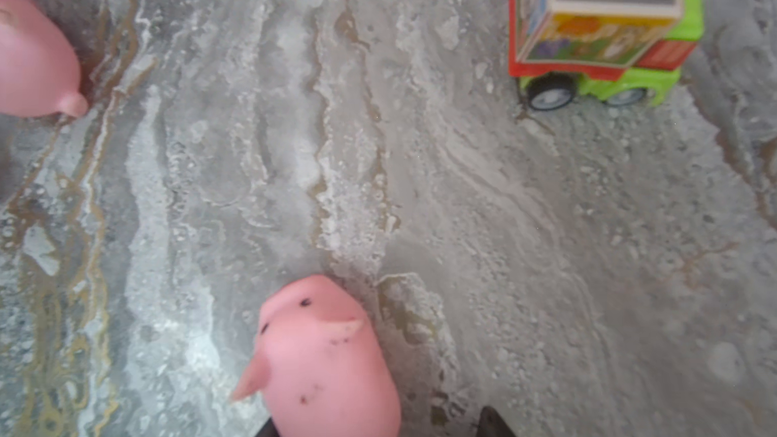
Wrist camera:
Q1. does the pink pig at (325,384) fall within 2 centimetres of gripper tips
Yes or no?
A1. No

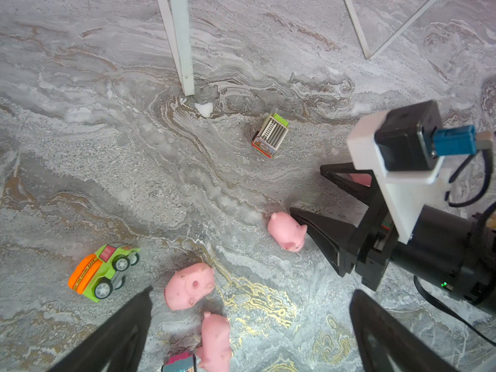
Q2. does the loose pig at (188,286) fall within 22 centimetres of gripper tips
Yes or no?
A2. Yes

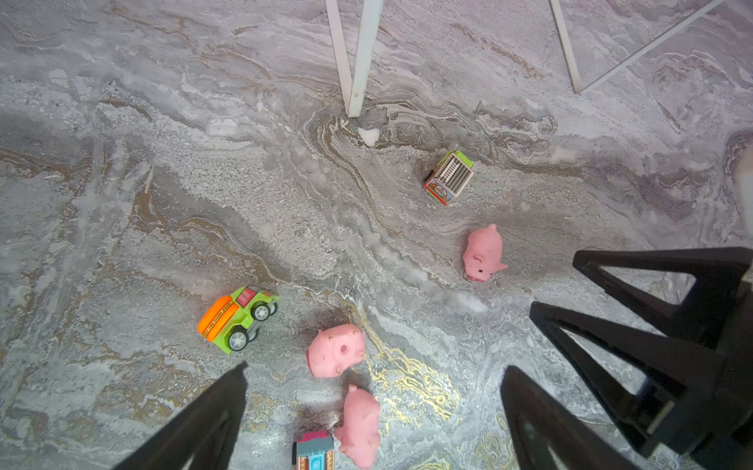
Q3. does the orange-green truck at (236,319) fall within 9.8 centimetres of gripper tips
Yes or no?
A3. No

